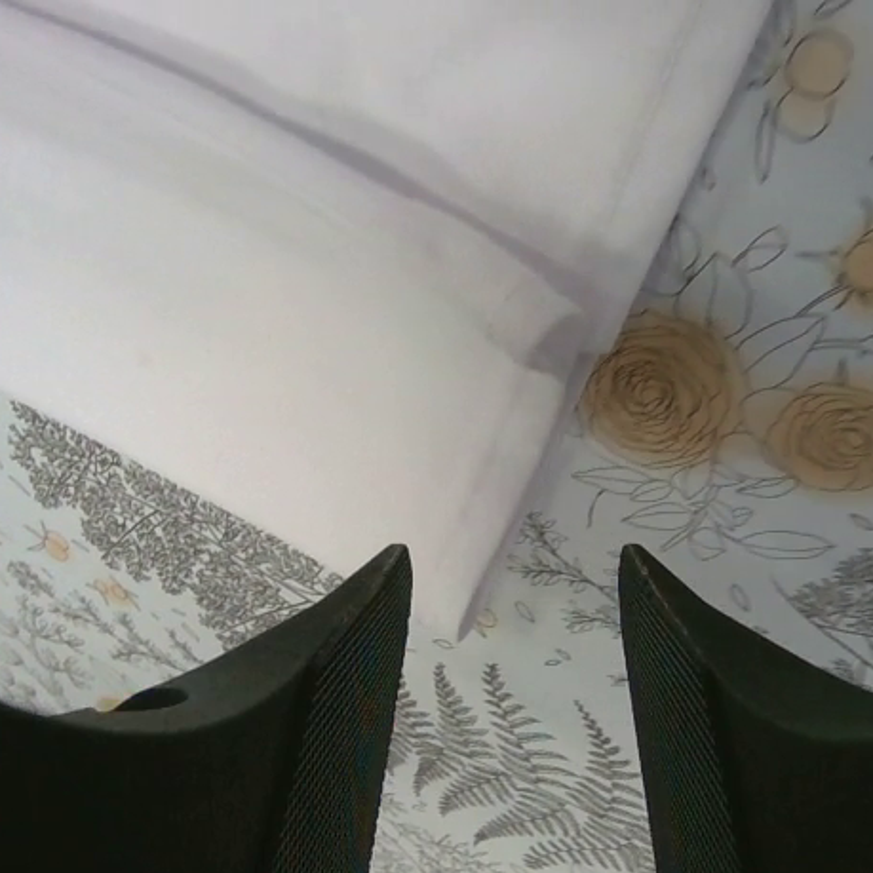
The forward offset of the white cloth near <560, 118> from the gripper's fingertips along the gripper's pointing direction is 68 millimetres.
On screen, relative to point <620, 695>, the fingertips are higher.
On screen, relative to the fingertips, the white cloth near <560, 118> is higher.
